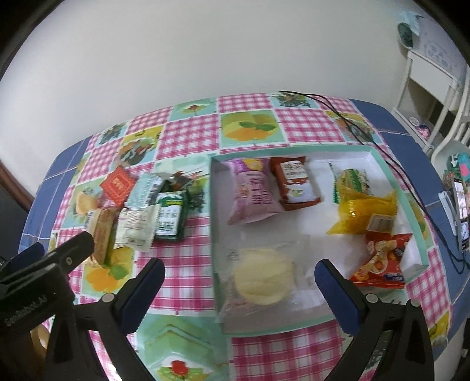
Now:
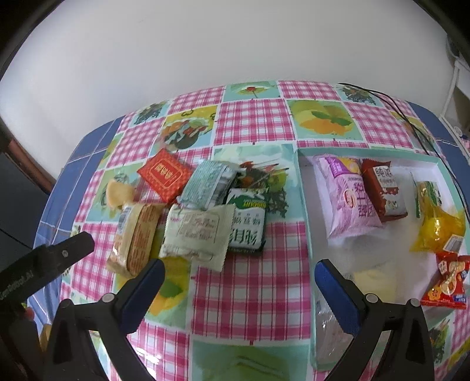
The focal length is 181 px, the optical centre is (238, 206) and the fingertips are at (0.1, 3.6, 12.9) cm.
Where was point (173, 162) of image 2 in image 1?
[125, 176]
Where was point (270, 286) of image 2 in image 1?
[189, 266]
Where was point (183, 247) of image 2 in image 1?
[125, 237]
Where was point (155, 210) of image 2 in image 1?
[110, 213]
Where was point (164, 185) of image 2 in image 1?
[118, 194]
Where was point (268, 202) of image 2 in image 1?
[189, 201]
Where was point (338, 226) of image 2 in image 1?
[234, 214]
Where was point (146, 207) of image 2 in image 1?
[103, 211]
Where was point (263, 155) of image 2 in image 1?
[191, 165]
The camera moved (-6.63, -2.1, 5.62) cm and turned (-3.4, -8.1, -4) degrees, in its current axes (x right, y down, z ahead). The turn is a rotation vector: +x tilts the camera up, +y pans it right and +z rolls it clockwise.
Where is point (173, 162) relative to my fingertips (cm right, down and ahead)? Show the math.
Match in image 1: (125, 176)
Lens distortion: too large to triangulate
Depth ≈ 24.9 cm
Right of the camera ≈ -9.5 cm
Down from the camera ≈ -6.4 cm
From the fingertips = (right, down, depth) - fingertips = (-9.5, -6.4, 24.9) - (0.1, 3.6, 12.9) = (-9.6, -10.0, 12.0) cm
Between the fingers? no
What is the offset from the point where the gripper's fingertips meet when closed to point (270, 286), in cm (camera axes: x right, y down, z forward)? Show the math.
Match in image 1: (189, 266)
Lens distortion: too large to triangulate
Depth ≈ 16.2 cm
Right of the camera ≈ 3.1 cm
Down from the camera ≈ 7.8 cm
From the fingertips = (right, down, depth) - fingertips = (3.1, 7.8, 16.2) - (0.1, 3.6, 12.9) = (3.0, 4.2, 3.3) cm
Between the fingers? no
